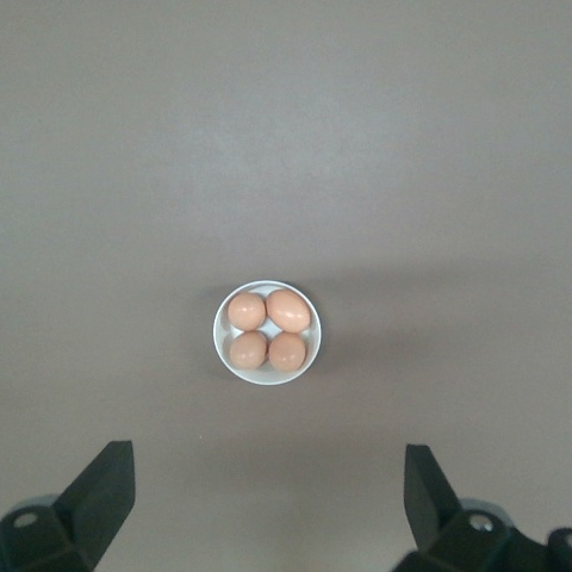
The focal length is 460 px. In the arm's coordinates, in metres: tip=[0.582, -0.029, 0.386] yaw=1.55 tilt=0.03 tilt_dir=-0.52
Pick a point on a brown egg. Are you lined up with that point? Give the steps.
Brown egg: at (286, 306)
Going straight down, the gripper lands at: (295, 297)
Error right in the image: about -0.011 m
Error up in the image: about -0.010 m
Image right, in the arm's axes = (cos(yaw), sin(yaw)) = (cos(1.55), sin(1.55)) = (0.021, 1.000)
Image up, in the arm's axes = (-sin(yaw), cos(yaw)) = (-1.000, 0.021)
Move = error right * image right + error up * image up = -0.011 * (0.021, 1.000) + (-0.010) * (-1.000, 0.021) = (0.010, -0.011) m
New position = tip + move = (0.582, -0.029) + (0.010, -0.011) = (0.592, -0.040) m
Length of the move = sqrt(0.010^2 + (-0.011)^2) = 0.015 m
Lined up (within 0.02 m)? 0.015 < 0.02, so yes
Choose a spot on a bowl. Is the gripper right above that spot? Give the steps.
Bowl: at (266, 374)
Going straight down, the gripper lands at: (295, 297)
Error right in the image: about -0.035 m
Error up in the image: about -0.089 m
Image right, in the arm's axes = (cos(yaw), sin(yaw)) = (cos(1.55), sin(1.55)) = (0.021, 1.000)
Image up, in the arm's axes = (-sin(yaw), cos(yaw)) = (-1.000, 0.021)
Move = error right * image right + error up * image up = -0.035 * (0.021, 1.000) + (-0.089) * (-1.000, 0.021) = (0.088, -0.037) m
New position = tip + move = (0.582, -0.029) + (0.088, -0.037) = (0.670, -0.066) m
Length of the move = sqrt(0.088^2 + (-0.037)^2) = 0.095 m
Lined up (within 0.02 m)? 0.095 >= 0.02, so no
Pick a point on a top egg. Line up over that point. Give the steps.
Top egg: at (247, 312)
Going straight down, the gripper lands at: (295, 297)
Error right in the image: about -0.053 m
Error up in the image: about -0.015 m
Image right, in the arm's axes = (cos(yaw), sin(yaw)) = (cos(1.55), sin(1.55)) = (0.021, 1.000)
Image up, in the arm's axes = (-sin(yaw), cos(yaw)) = (-1.000, 0.021)
Move = error right * image right + error up * image up = -0.053 * (0.021, 1.000) + (-0.015) * (-1.000, 0.021) = (0.014, -0.053) m
New position = tip + move = (0.582, -0.029) + (0.014, -0.053) = (0.596, -0.082) m
Length of the move = sqrt(0.014^2 + (-0.053)^2) = 0.055 m
Lined up before the move (within 0.02 m)? 0.055 >= 0.02, so no
